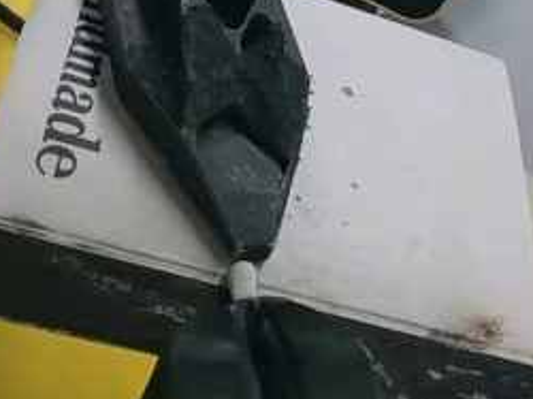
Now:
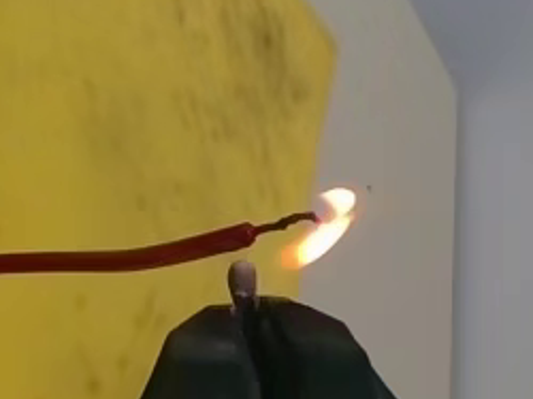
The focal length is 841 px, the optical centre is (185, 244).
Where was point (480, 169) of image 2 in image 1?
out of view
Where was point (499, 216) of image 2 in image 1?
out of view
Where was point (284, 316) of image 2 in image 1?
on the gripper
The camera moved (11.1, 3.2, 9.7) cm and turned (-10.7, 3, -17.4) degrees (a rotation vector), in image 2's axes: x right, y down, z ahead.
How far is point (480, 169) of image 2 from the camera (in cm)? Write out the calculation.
Match in image 1: out of view, so can't triangulate
Estimated depth ≈ 80.4 cm
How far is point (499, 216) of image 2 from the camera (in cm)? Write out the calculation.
Match in image 1: out of view, so can't triangulate
Estimated depth ≈ 76.1 cm
